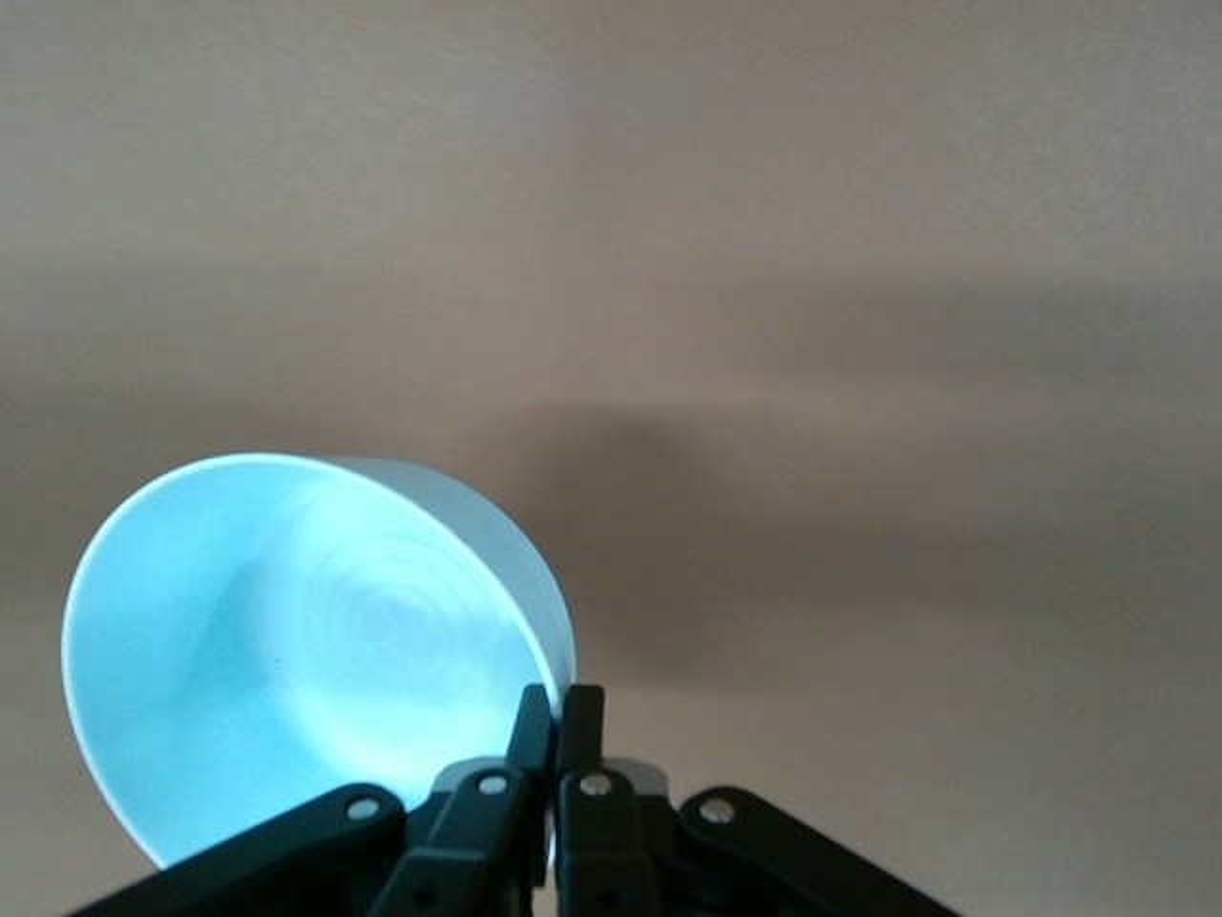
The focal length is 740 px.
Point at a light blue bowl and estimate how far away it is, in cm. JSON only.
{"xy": [294, 629], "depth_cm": 19.4}
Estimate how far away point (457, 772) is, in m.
0.126
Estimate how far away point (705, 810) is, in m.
0.109
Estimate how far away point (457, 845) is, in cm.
10.1
